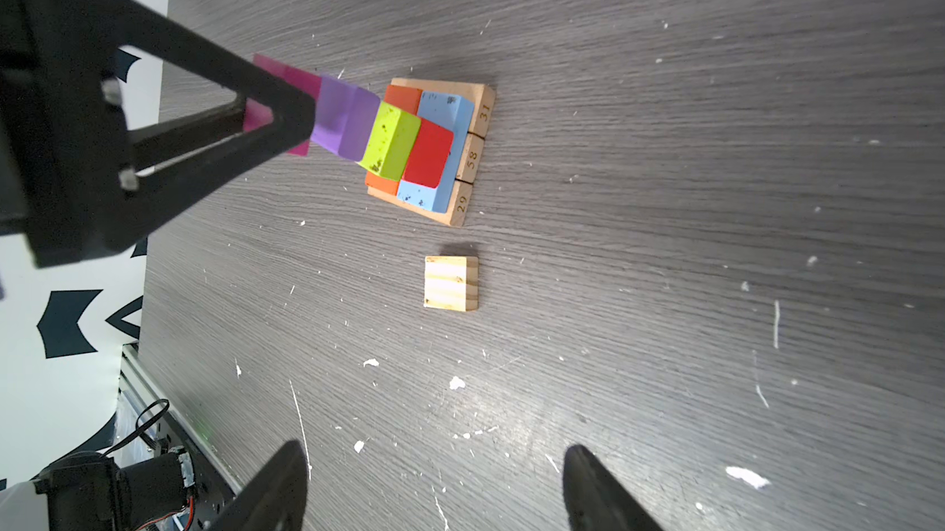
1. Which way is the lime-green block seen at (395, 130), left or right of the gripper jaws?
left
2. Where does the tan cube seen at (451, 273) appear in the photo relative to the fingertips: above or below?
above
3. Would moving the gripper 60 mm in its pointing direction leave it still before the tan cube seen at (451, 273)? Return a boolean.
true
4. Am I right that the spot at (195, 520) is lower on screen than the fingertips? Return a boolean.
true
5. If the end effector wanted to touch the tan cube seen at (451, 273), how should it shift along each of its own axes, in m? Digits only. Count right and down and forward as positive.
[0.011, 0.024, 0.126]
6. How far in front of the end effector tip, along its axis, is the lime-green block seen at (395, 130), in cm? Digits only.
11.1
